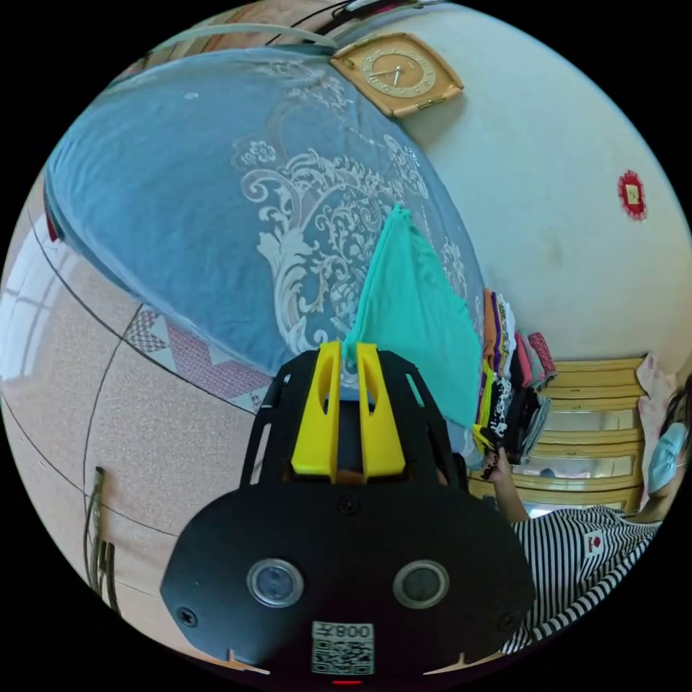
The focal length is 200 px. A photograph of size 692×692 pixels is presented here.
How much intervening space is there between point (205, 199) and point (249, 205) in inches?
1.92

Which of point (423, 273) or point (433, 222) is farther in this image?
point (433, 222)

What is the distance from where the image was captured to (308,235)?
0.225 meters

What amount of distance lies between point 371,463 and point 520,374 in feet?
5.093

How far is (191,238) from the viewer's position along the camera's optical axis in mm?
132

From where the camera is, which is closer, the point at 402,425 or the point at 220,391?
the point at 402,425

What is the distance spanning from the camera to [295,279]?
21.0 centimetres

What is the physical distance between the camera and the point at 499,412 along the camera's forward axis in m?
0.760

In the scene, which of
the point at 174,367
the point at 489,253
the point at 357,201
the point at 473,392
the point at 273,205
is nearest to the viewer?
the point at 273,205

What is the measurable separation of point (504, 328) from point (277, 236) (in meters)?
1.143

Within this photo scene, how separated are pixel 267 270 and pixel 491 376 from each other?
42.21 inches

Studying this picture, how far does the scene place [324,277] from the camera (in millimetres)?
241

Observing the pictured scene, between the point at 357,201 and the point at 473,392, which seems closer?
the point at 357,201

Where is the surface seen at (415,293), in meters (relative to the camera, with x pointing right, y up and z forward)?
(0.140, 0.117, 0.396)

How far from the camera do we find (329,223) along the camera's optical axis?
249 mm

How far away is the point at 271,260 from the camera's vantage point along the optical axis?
19.1 centimetres

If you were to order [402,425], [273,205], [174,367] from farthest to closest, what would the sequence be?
1. [174,367]
2. [273,205]
3. [402,425]

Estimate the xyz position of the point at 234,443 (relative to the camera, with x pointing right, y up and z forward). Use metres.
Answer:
(-0.418, -0.343, 0.630)

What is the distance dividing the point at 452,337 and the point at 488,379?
54.5 centimetres

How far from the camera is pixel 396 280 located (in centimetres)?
35.0

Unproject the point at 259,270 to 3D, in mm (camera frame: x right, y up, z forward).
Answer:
(-88, 80, 182)

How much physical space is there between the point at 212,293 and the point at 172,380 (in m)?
0.571

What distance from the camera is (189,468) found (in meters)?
0.504
